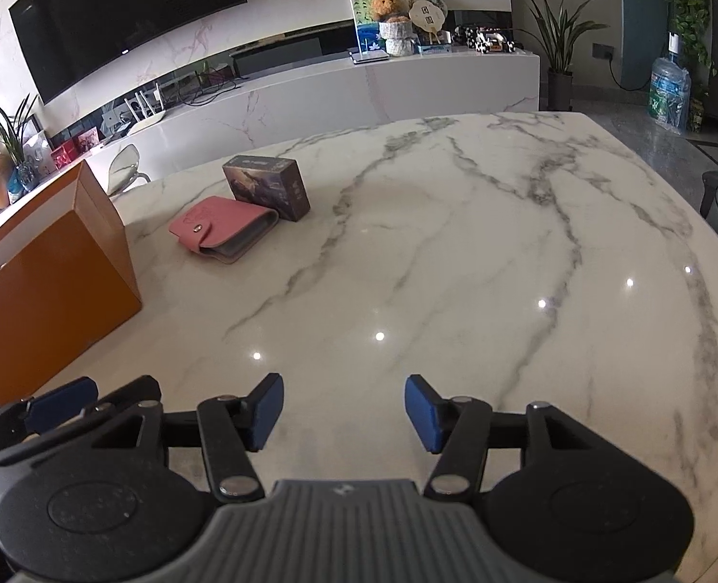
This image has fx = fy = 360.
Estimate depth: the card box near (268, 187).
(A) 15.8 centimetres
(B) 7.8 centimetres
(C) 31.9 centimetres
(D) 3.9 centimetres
(C) 31.9 centimetres
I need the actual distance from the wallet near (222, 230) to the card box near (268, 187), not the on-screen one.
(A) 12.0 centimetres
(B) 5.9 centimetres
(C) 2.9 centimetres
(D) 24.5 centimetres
(B) 5.9 centimetres
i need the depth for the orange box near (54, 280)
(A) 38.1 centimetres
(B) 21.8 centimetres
(B) 21.8 centimetres
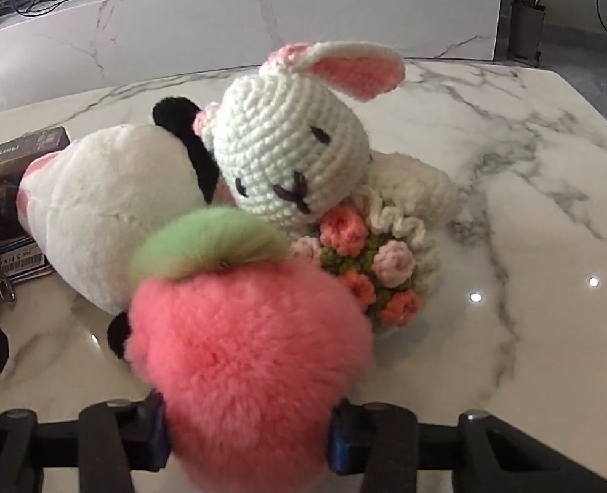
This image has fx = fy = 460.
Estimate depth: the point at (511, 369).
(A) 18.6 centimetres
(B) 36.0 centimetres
(A) 18.6 centimetres
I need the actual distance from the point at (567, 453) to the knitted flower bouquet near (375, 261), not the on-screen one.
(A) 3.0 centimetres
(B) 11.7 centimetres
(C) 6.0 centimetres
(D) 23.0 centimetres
(B) 11.7 centimetres
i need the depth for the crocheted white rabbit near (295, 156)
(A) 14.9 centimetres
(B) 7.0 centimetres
(A) 14.9 centimetres
